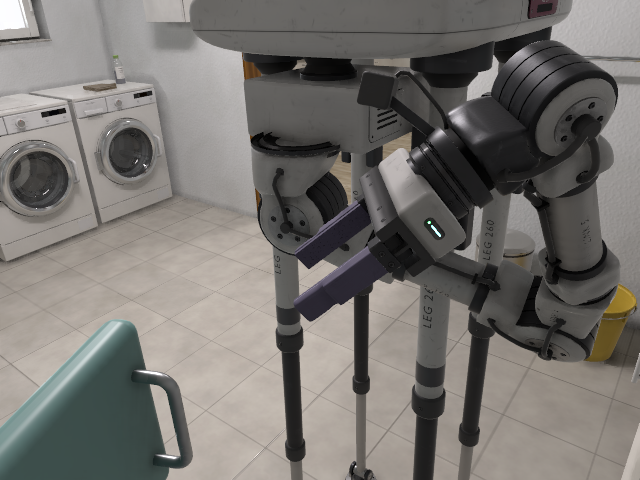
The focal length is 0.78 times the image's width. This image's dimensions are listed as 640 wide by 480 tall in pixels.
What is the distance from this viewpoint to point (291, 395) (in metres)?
1.104

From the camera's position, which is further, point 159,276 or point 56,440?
point 159,276

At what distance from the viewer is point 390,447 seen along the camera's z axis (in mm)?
1696

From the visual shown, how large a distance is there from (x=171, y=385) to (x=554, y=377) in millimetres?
1940

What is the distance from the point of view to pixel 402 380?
198.5cm

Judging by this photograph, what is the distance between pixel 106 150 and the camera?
130.01 inches

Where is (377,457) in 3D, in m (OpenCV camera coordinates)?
(0.189, 0.715, 1.662)

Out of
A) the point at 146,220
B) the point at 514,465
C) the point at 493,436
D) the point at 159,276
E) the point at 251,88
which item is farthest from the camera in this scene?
the point at 146,220

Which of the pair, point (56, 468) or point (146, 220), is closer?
point (56, 468)

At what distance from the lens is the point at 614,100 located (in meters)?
0.337

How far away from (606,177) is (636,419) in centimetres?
93.6

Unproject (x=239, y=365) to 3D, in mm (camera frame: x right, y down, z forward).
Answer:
(-334, 521, 2100)

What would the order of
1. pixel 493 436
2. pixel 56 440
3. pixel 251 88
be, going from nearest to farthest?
pixel 56 440
pixel 251 88
pixel 493 436

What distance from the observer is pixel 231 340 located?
2255 mm

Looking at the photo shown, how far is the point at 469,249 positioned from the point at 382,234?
234.4cm

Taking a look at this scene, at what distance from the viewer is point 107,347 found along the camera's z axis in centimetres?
35.7

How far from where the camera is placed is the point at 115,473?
36.8 centimetres

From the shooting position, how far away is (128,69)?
3.724 m

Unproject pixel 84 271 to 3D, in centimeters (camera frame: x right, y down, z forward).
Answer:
(-134.3, 18.0, 288.3)

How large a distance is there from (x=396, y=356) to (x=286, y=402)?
1079 mm

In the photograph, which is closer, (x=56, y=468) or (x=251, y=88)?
(x=56, y=468)

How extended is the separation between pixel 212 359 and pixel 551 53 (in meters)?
2.003

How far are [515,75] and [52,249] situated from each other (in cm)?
334.0
